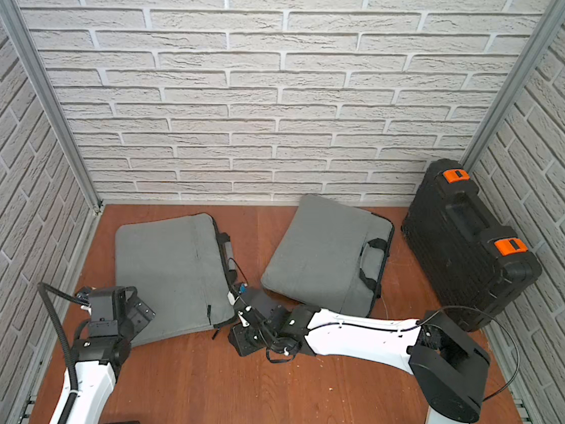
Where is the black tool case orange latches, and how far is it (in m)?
(468, 258), 0.855 m
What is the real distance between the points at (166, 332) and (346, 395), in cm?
45.5
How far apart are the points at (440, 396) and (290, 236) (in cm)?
67.8
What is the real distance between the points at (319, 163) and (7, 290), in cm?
90.4
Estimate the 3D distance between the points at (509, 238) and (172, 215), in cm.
92.1
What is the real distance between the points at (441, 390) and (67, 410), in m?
0.485
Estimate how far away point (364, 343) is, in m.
0.534
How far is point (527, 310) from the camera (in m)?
0.894
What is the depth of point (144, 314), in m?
0.770
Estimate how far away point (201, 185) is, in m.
1.219
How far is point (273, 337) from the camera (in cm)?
65.1
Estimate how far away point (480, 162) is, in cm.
109.1
